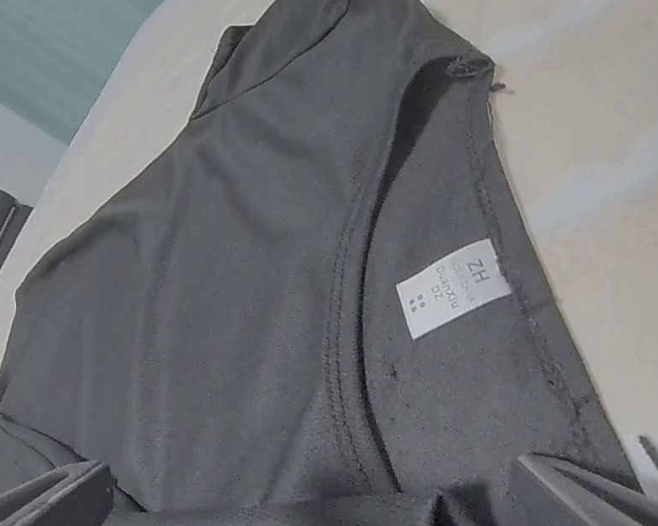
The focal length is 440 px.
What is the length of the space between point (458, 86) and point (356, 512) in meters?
0.147

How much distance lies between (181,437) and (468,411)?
120mm

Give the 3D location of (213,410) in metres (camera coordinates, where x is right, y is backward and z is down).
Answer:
(-0.045, -0.164, 0.058)

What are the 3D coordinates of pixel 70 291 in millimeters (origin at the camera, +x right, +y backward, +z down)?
(-237, -364, 27)

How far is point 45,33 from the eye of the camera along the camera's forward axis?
1.708 m

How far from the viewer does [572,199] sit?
117 millimetres

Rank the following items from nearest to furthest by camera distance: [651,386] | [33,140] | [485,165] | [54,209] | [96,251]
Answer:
[651,386]
[485,165]
[96,251]
[54,209]
[33,140]

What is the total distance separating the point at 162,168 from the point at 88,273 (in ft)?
0.377

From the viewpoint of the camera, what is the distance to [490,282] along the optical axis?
120mm

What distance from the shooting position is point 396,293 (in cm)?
13.8

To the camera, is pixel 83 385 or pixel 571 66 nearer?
pixel 571 66

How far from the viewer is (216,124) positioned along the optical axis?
0.299 m

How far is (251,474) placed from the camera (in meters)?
0.136

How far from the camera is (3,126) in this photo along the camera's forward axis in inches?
80.82

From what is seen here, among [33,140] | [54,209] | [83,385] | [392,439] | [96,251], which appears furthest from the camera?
[33,140]

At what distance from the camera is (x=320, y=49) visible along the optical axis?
0.810ft

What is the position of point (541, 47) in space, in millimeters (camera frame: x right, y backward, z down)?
(81, -147, -80)

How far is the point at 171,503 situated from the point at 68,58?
238.0cm

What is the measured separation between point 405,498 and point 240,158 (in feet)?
0.677

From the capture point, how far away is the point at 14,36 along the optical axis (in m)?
1.705

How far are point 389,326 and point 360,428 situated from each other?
0.032 meters

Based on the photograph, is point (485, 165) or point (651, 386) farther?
point (485, 165)

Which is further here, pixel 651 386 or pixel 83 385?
pixel 83 385
